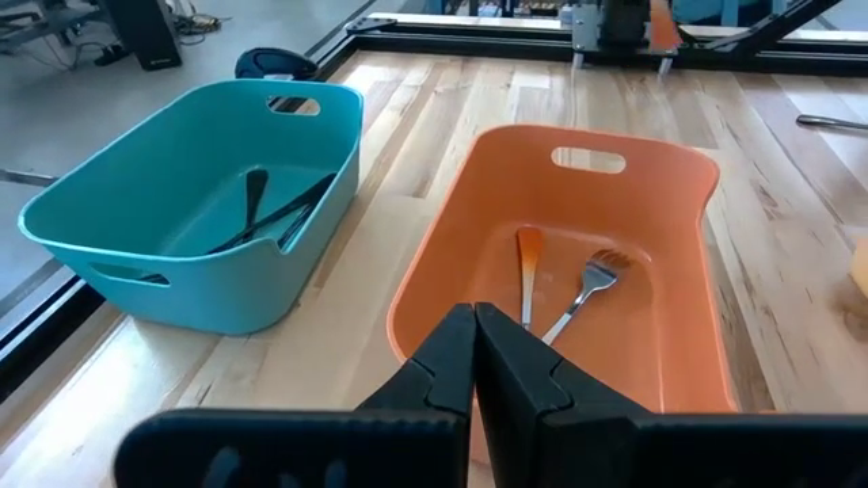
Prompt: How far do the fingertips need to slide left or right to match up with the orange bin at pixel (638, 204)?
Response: 0.125 m right to line up with the orange bin at pixel (638, 204).

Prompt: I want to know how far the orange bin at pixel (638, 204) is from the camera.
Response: Depth: 0.296 m.

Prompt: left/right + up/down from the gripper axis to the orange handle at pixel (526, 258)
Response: To center the orange handle at pixel (526, 258) on the tool axis, the gripper moves 0.050 m right and 0.054 m down.

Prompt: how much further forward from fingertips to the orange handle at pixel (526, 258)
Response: Something like 0.183 m.

